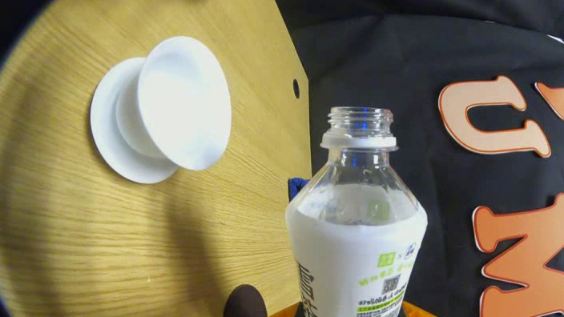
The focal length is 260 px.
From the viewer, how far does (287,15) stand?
31.45 inches

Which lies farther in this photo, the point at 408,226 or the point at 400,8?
the point at 400,8

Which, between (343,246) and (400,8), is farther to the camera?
(400,8)

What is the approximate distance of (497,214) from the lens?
40.9 cm

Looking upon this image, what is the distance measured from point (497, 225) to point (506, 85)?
44.3 cm

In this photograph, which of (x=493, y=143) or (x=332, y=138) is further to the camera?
(x=493, y=143)

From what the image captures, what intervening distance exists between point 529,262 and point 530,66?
25.65 inches

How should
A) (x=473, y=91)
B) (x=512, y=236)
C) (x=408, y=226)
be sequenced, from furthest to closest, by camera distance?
(x=473, y=91), (x=512, y=236), (x=408, y=226)

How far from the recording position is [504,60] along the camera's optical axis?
49.3 cm

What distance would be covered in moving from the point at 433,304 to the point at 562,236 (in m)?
0.379

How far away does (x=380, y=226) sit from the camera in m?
0.076

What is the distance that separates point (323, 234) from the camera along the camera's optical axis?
81 mm

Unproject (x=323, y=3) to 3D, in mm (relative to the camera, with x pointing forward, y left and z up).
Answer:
(751, -96, 625)

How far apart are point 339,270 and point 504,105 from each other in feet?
2.302

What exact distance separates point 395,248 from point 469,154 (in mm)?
577

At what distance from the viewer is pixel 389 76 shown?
24.92 inches

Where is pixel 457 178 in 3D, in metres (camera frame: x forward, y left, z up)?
(0.487, -0.394, -0.041)

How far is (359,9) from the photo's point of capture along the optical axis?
710 millimetres

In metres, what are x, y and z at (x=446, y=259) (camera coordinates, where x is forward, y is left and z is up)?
(0.428, -0.345, -0.244)

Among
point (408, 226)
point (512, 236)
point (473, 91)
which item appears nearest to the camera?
point (408, 226)

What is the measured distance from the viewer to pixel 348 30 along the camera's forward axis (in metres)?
0.711

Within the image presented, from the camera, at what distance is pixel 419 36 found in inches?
24.26
